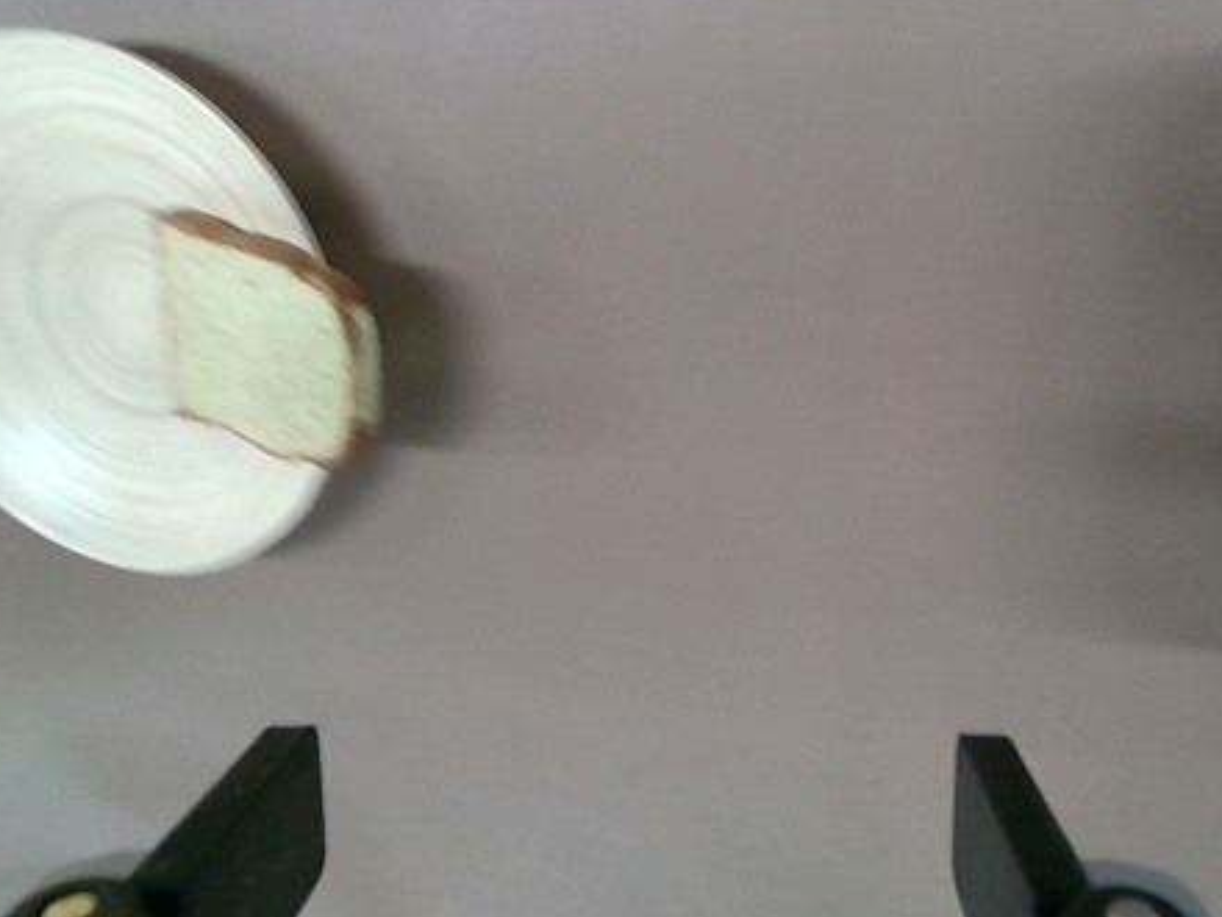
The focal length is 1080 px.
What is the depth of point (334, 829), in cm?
71.1
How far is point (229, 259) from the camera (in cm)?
53.2
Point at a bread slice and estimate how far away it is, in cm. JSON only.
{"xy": [270, 332], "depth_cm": 53.6}
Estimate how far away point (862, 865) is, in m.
0.612
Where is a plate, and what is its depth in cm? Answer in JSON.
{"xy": [23, 159], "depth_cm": 57.2}
